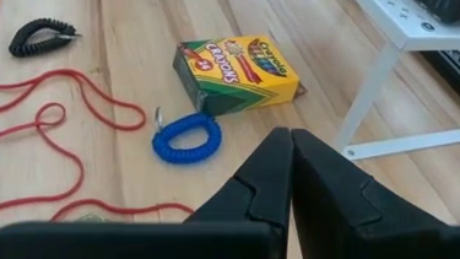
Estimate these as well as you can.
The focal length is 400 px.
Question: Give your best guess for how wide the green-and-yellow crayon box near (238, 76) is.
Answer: Best guess: 103mm.

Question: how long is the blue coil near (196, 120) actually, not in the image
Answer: Roughly 54mm.

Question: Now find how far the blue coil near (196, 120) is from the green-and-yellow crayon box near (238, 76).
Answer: About 55mm.

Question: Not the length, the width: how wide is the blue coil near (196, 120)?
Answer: 38mm

